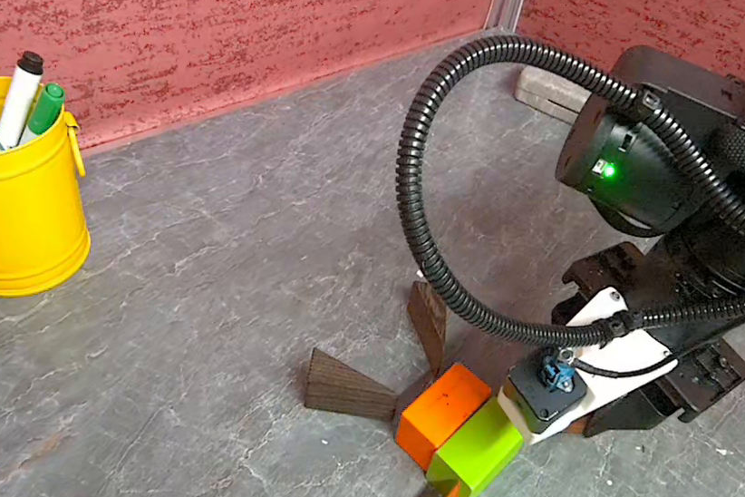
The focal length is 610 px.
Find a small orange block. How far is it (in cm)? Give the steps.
Location: (433, 417)
Endpoints: (406, 451), (473, 373)
Size in the image = √((473 - 406)² + (451 - 373)²) = 103 px
True size ≈ 6.5 cm
Distance from the camera = focal length × true size / size in the image = 610 × 6.5 / 103 = 38.5 cm
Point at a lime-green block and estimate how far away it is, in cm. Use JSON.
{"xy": [482, 447], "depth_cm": 37.3}
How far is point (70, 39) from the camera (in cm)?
52.8
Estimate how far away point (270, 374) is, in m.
0.425
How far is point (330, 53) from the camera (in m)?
0.743
